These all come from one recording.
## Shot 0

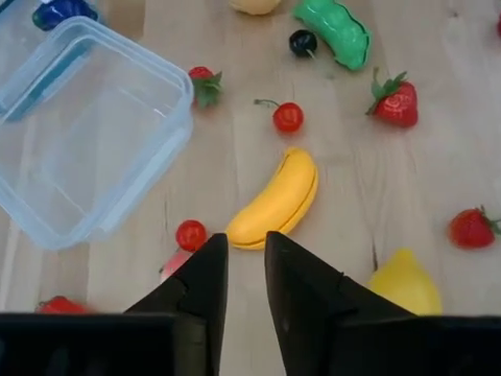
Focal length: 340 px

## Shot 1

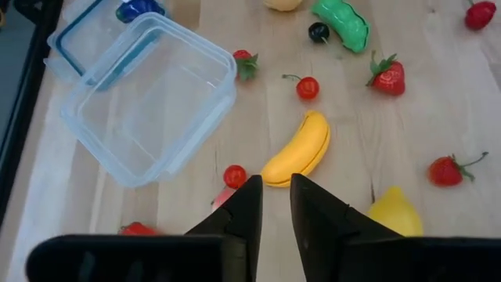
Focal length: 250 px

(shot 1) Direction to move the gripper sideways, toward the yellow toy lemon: right.
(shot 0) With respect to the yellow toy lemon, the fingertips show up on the left side of the frame.
